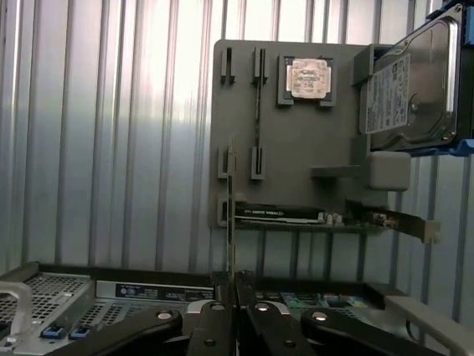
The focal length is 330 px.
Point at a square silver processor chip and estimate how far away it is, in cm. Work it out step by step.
Position in the image: (310, 73)
Edge pixels: (310, 98), (311, 58)
Apparent size = √((311 - 310)² + (98 - 58)²) = 40 px
Real size ≈ 4.3 cm
Depth = focal length · real size / apparent size = 330 · 4.3 / 40 = 35.5 cm
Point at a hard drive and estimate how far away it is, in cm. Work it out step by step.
Position in the image: (410, 102)
Edge pixels: (416, 30), (416, 149)
Apparent size = 149 - 30 = 119 px
Real size ≈ 10.3 cm
Depth = focal length · real size / apparent size = 330 · 10.3 / 119 = 28.6 cm
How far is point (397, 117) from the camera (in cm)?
29.4
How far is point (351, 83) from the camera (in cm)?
37.6
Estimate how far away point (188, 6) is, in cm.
38.2
